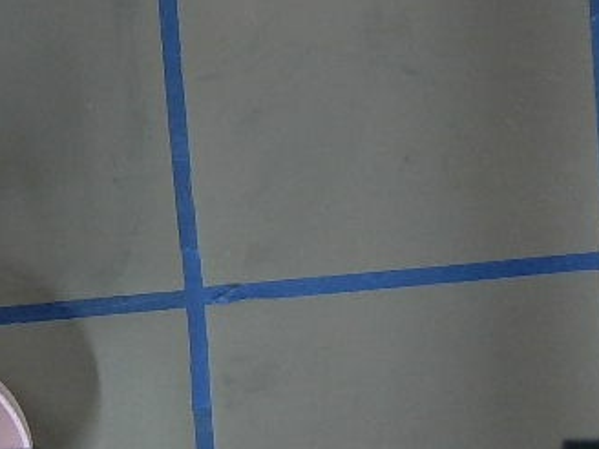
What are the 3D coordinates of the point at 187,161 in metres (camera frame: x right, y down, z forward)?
(-0.061, -0.034, 0.457)

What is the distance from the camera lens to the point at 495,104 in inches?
18.69

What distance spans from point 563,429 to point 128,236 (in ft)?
0.876

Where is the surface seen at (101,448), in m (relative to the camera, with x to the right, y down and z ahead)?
(-0.109, 0.123, 0.470)

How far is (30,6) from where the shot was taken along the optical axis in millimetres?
437

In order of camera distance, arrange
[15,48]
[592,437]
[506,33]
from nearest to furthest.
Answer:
[15,48] < [506,33] < [592,437]

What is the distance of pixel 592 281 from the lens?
493mm

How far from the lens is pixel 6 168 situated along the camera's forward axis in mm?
446

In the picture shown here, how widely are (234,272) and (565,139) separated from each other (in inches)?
7.78

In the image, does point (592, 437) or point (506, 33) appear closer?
point (506, 33)

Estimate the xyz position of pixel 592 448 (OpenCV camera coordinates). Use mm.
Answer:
(48, 37, 147)

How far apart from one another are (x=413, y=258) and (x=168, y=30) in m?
0.184

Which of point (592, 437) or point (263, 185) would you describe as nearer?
point (263, 185)

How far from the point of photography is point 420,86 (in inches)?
18.44

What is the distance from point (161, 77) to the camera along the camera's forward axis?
450 mm

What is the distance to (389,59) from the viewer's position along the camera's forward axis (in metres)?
0.464

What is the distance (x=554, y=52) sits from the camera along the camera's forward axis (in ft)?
1.559

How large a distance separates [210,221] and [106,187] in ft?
0.196

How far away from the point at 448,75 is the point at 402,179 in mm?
62

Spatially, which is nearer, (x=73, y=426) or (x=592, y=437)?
(x=73, y=426)

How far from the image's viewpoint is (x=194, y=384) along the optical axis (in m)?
0.472

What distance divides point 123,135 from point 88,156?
2.2cm

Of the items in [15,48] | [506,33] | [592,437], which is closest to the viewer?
[15,48]
